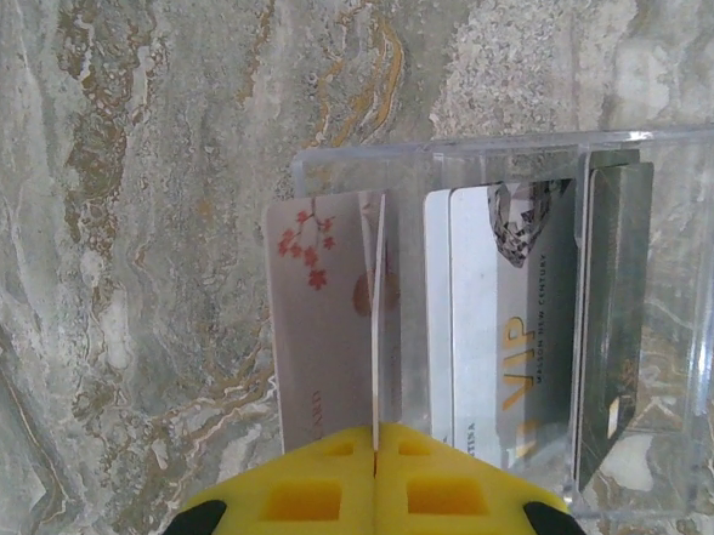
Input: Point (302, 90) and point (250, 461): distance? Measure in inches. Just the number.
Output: 6.3
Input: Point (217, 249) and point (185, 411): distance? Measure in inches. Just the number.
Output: 3.2
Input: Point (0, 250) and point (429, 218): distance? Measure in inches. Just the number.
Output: 8.6
